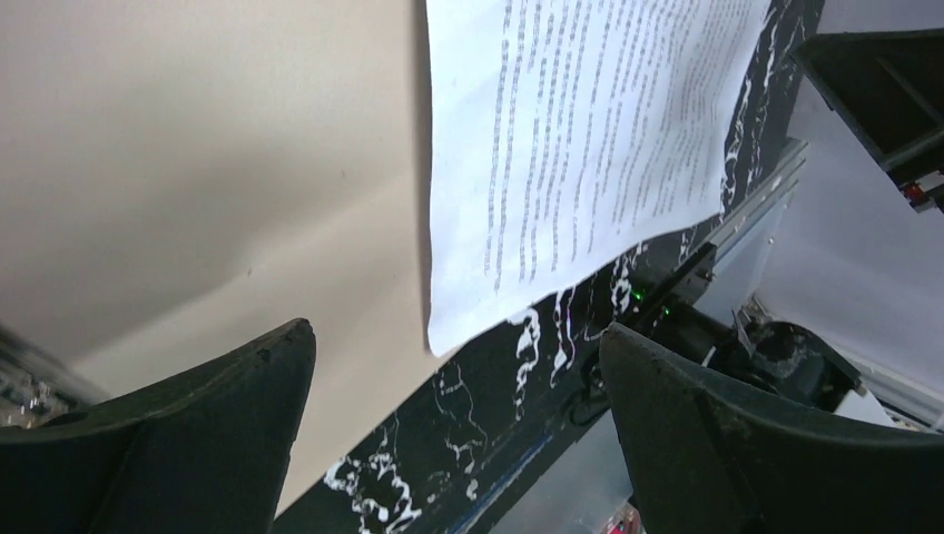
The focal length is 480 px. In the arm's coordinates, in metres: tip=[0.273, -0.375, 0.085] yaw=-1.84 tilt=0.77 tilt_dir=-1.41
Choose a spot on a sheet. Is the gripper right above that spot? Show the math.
Sheet: pixel (588, 86)
Spot straight below the gripper: (348, 249)
Error right in the image ≈ 0.141 m
Error up in the image ≈ 0.042 m
Image right, in the arm's axes = (cos(yaw), sin(yaw)) = (cos(-1.84), sin(-1.84)) = (-0.266, -0.964)
Image up, in the arm's axes = (-sin(yaw), cos(yaw)) = (0.964, -0.266)
Move = error right × image right + error up × image up = 0.141 × (-0.266, -0.964) + 0.042 × (0.964, -0.266) = (0.003, -0.147) m
Goal = tip + move = (0.273, -0.375) + (0.003, -0.147) = (0.276, -0.522) m
Distance to move = √(0.003² + (-0.147)²) = 0.147 m
Lined up (within 0.02 m)? 0.147 ≥ 0.02, so no
